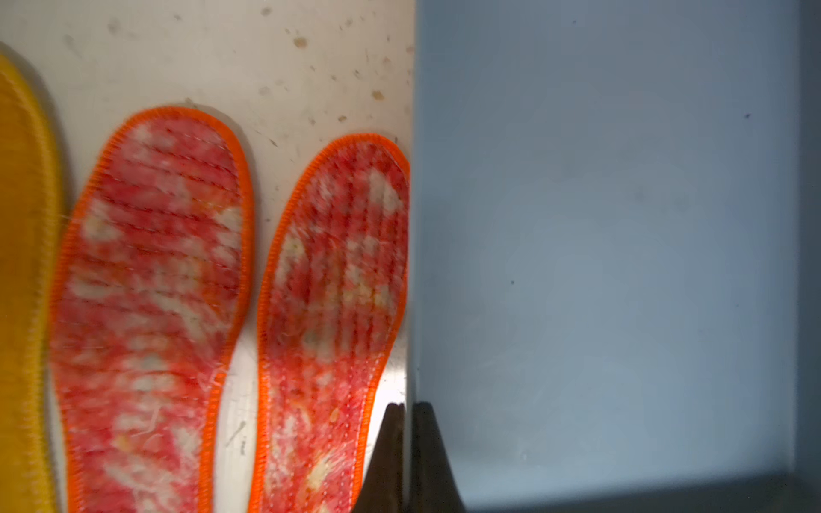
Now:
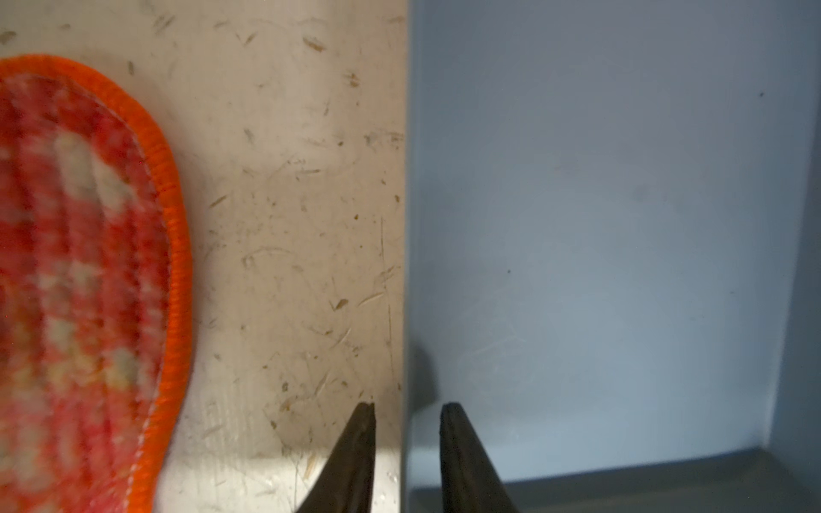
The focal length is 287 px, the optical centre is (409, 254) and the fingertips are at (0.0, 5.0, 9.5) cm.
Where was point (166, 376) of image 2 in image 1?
[401, 304]
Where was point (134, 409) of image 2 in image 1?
[386, 320]
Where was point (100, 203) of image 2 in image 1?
[382, 207]
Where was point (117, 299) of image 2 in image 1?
[386, 258]
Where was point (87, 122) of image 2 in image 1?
[386, 167]
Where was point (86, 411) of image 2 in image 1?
[361, 318]
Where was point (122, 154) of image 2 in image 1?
[399, 184]
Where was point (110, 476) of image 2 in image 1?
[366, 358]
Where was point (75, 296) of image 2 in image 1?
[365, 254]
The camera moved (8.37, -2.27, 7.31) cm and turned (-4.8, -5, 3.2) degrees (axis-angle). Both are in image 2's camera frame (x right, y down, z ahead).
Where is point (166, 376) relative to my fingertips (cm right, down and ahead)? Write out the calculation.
Match in image 1: (401, 304)
Lens distortion: small
Without the rotation = (401, 304) rotated by (4.8, 5, -3.2) degrees = (428, 279)
Parallax in x = 428 − 166 = 262 px
Pixels from centre = 428 − 409 = 19 px
Depth = (focal length × move right − pixels from centre × move ahead) / parallax = (287 × 8.37 − 19 × 7.31) / 262 = (2402.19 − 138.89) / 262 = 2263.3 / 262 = 8.6 cm
Right of the camera ≈ -7.4 cm
Down from the camera ≈ 3.5 cm
Offset = (right, down, depth) − fingertips = (-7.4, 3.5, 8.6) − (0.0, 5.0, 9.5) = (-7.4, -1.5, -0.9) cm
Would the fingertips close on that exact spot? no
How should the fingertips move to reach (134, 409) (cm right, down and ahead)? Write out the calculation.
Match in image 1: (386, 320)
Lens distortion: small
Without the rotation = (386, 320) rotated by (4.8, 5, -3.2) degrees = (414, 295)
Parallax in x = 414 − 134 = 280 px
Pixels from centre = 414 − 409 = 5 px
Depth = (focal length × move right − pixels from centre × move ahead) / parallax = (287 × 8.37 − 5 × 7.31) / 280 = (2402.19 − 36.55) / 280 = 2365.64 / 280 = 8.4 cm
Right of the camera ≈ -8.1 cm
Down from the camera ≈ 4.3 cm
Offset = (right, down, depth) − fingertips = (-8.1, 4.3, 8.4) − (0.0, 5.0, 9.5) = (-8.1, -0.7, -1.1) cm
Would the fingertips close on that exact spot? no
